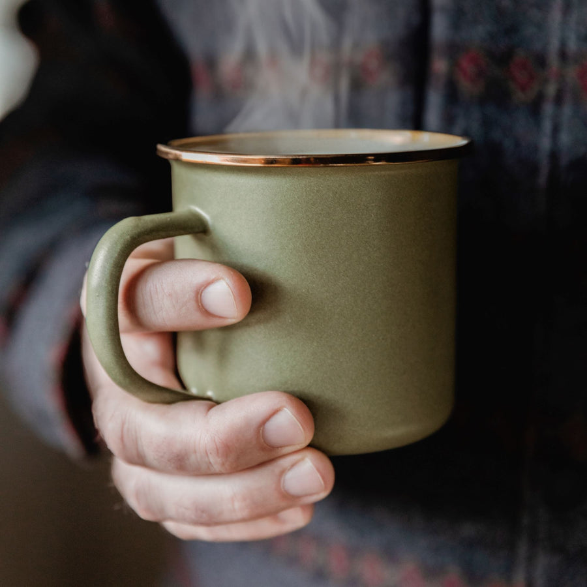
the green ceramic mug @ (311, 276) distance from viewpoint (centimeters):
25.2
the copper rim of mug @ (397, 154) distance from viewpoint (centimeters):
24.6
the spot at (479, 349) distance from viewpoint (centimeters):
37.2
